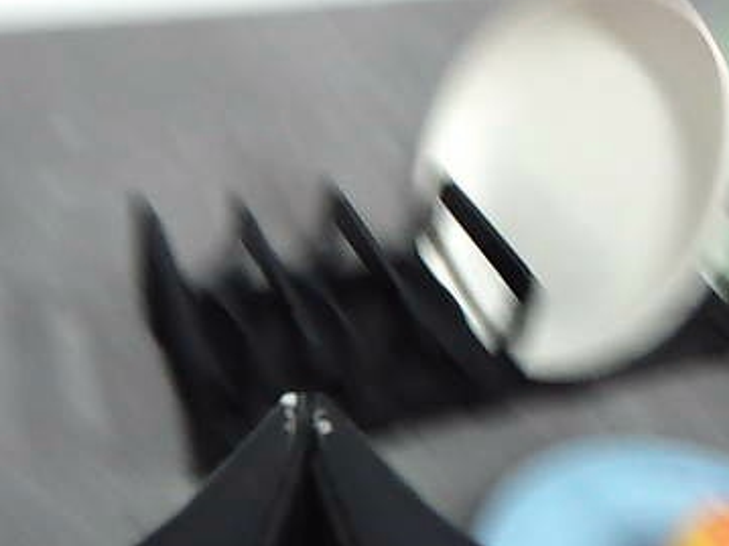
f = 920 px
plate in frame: Yes
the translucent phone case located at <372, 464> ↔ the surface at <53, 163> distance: Not in the image
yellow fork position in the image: Yellow fork not found
